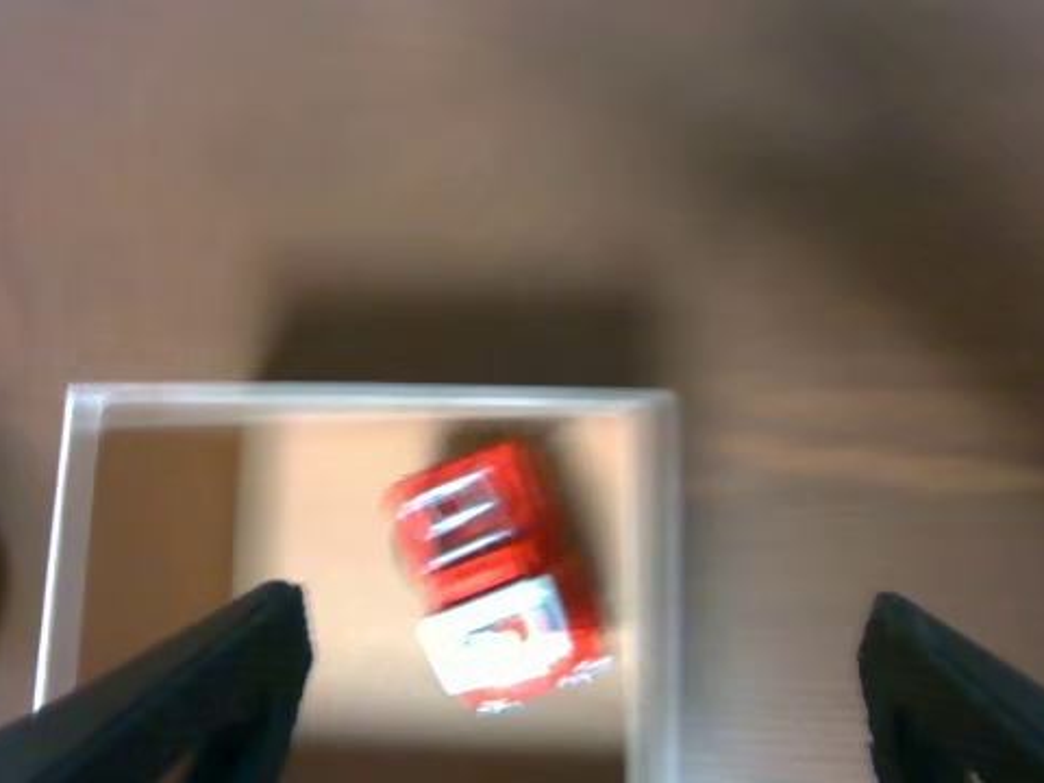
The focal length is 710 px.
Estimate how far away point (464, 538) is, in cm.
24.2
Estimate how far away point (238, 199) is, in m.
0.327
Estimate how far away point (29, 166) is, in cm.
33.6
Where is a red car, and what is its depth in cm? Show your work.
Position in the image: (510, 638)
Endpoints: (449, 461), (536, 694)
Size in pixels = √((536 − 449)² + (694 − 461)²) = 249 px
Actual size ≈ 8.4 cm
Depth = focal length × actual size ÷ size in pixels = 710 × 8.4 ÷ 249 = 24.0 cm
